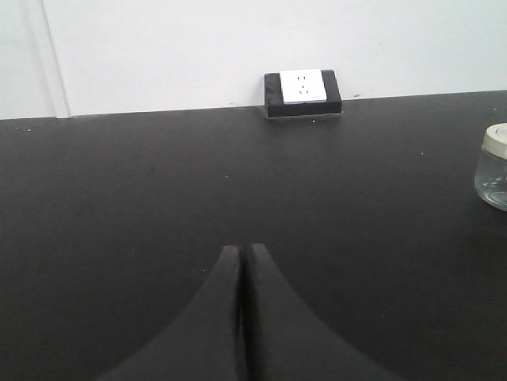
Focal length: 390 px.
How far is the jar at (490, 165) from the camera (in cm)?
42.5
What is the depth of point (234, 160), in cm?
59.1
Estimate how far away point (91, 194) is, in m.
0.509
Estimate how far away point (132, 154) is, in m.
0.627
